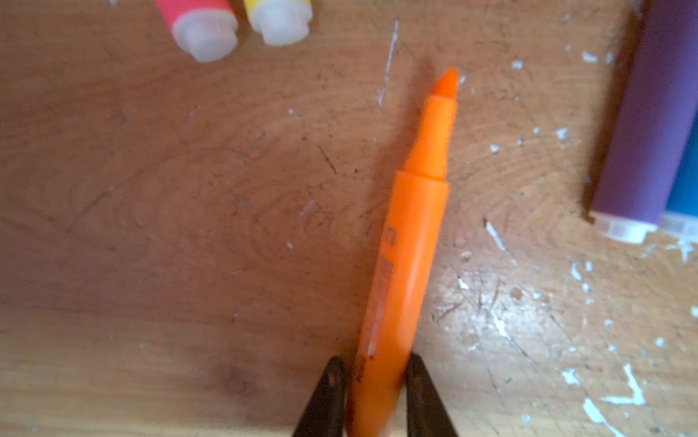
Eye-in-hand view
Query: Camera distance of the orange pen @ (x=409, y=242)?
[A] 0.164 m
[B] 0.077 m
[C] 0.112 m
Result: B
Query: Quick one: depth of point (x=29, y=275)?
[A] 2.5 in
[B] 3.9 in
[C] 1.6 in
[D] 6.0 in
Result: B
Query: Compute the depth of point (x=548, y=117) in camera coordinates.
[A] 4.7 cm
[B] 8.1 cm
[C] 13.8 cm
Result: B
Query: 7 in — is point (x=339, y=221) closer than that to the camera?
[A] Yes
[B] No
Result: A
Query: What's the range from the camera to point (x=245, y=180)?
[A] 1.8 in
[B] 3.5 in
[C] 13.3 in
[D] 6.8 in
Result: B
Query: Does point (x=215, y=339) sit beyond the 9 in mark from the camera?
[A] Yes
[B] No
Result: B
